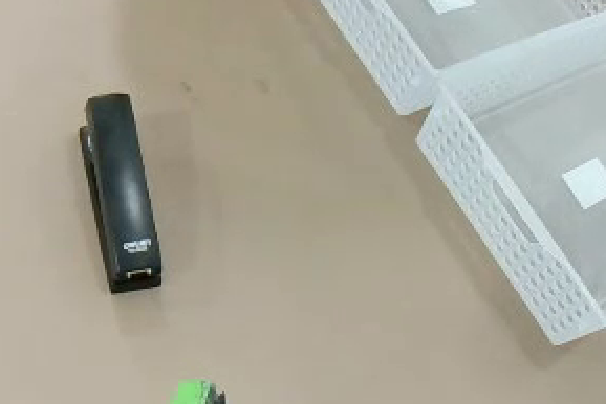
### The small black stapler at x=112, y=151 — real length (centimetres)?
It measures roughly 11.8 cm.

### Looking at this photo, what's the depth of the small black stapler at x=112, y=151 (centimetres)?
That's 42.6 cm.

